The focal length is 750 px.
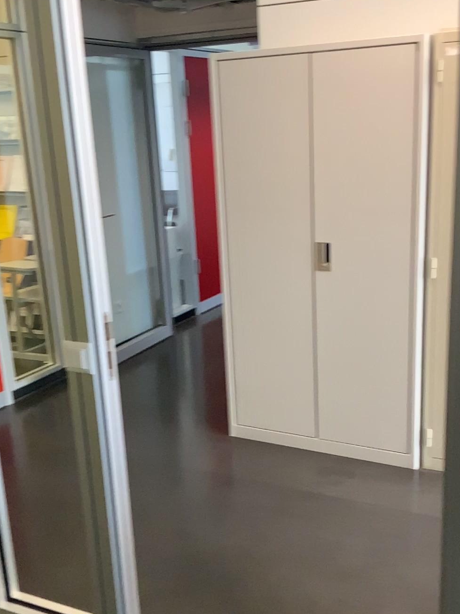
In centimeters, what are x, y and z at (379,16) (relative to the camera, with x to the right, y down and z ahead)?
(70, -136, 356)

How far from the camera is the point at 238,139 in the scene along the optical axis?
11.5 ft

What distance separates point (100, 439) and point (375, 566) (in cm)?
122

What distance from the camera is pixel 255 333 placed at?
372 cm

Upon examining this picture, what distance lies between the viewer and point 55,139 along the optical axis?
1.86m

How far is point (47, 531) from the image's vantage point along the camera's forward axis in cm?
302

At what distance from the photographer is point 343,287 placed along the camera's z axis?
3425mm

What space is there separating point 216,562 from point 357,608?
0.58m

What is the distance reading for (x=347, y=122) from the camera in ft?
10.6

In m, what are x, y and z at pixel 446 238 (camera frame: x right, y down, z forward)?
(0.92, -0.29, 3.19)

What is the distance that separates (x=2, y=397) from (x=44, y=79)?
289cm

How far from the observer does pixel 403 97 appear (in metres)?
3.09

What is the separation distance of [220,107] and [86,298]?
1.85m

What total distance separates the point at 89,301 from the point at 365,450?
2.02m

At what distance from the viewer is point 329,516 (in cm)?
307

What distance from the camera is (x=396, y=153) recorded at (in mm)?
3160

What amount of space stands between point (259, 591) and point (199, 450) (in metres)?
1.24

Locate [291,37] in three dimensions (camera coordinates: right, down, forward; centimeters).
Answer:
(31, -135, 381)
